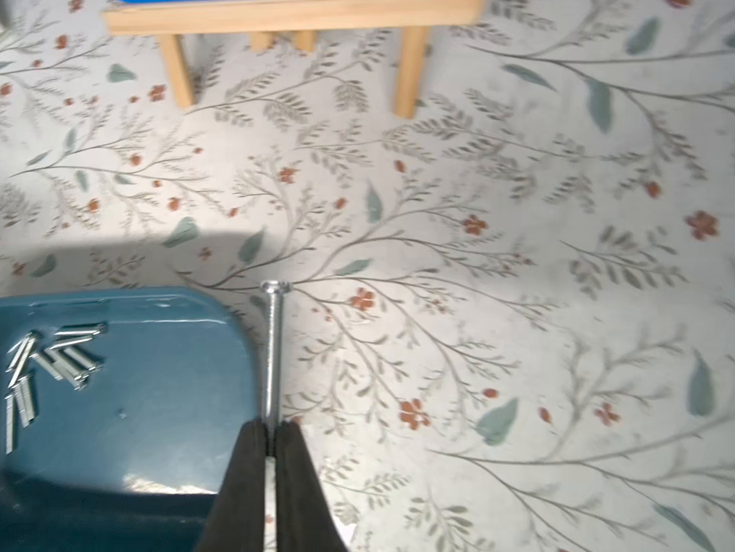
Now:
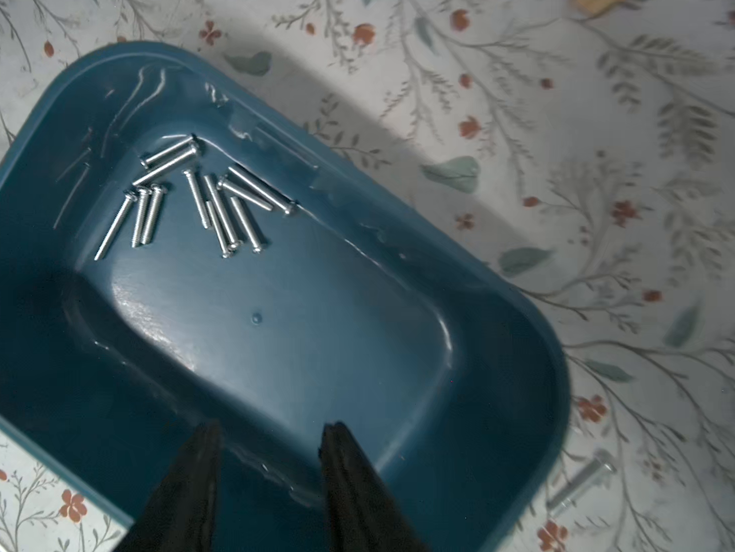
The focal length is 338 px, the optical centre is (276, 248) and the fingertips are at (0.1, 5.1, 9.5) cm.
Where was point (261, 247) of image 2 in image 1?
[98, 365]
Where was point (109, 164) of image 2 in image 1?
out of view
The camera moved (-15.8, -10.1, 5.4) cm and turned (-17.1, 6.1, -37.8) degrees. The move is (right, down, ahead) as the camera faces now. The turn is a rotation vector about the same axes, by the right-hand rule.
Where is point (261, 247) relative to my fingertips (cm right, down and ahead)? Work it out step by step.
Match in image 1: (98, 365)
Lens distortion: small
Corrected for the turn = (98, 365) rotated by (17.1, -6.1, 37.8) degrees = (48, 119)
Disparity in x = 48 - 261 = -213 px
Pixels from centre = 48 - 276 = -228 px
Depth = (focal length * move right - pixels from centre * move ahead) / disparity = (338 * (-15.8) - (-228) * 5.4) / (-213) = (-5340.4 - (-1231.2)) / (-213) = -4109.2 / (-213) = 19.3 cm
Right of the camera = (x - centre x) * depth / focal length = (261 - 276) * 19.3 / 338 = -0.9 cm
Down from the camera = (y - centre y) * depth / focal length = (247 - 248) * 19.3 / 338 = -0.1 cm
Offset = (right, down, depth) - fingertips = (-0.9, -0.1, 19.3) - (0.1, 5.1, 9.5) = (-1.0, -5.2, 9.8) cm
If I closed now, would that point be between the fingertips? no
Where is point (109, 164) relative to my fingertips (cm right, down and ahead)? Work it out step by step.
Match in image 1: out of view, so can't triangulate
Estimated depth ≈ 18.8 cm
Right of the camera ≈ -9.3 cm
Down from the camera ≈ -4.4 cm
Offset = (right, down, depth) - fingertips = (-9.3, -4.4, 18.8) - (0.1, 5.1, 9.5) = (-9.4, -9.5, 9.3) cm
If I closed now, would that point be between the fingertips? no
